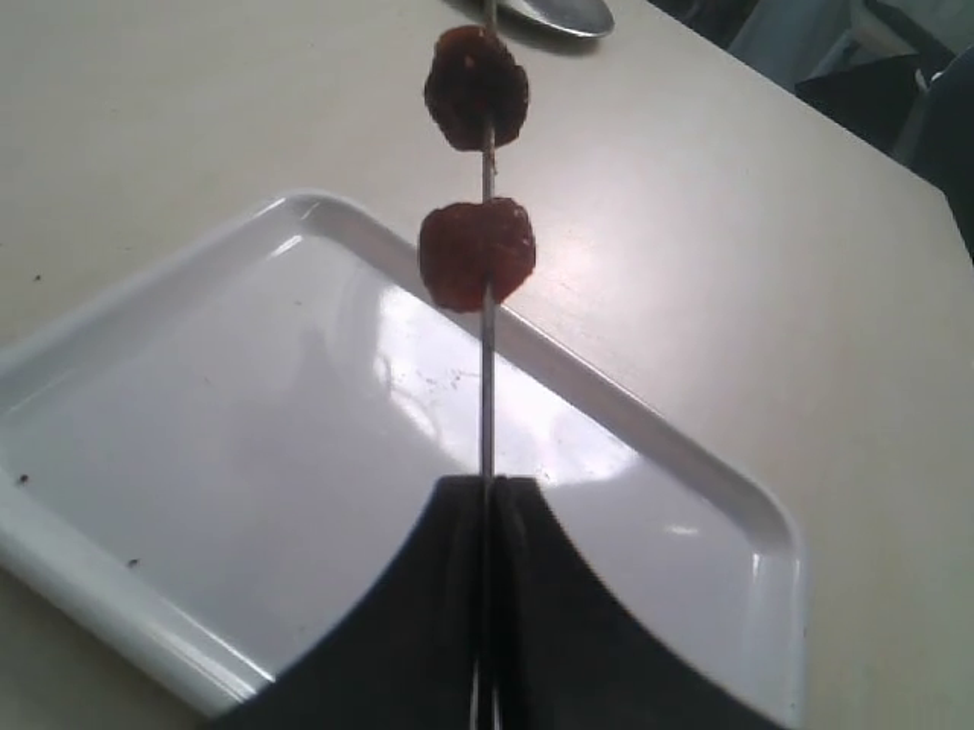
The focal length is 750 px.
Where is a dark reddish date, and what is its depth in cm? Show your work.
Location: (472, 242)
Opposite edges: (419, 264), (535, 247)
Span in pixels = √((535 - 419)² + (264 - 247)²) = 117 px
Physical span ≈ 2.1 cm
Distance = focal length · physical span / span in pixels = 750 · 2.1 / 117 = 13.5 cm
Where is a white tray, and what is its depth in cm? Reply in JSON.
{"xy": [232, 434], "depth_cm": 23.6}
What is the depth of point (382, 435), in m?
0.261
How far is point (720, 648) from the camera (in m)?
0.263
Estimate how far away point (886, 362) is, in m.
0.481
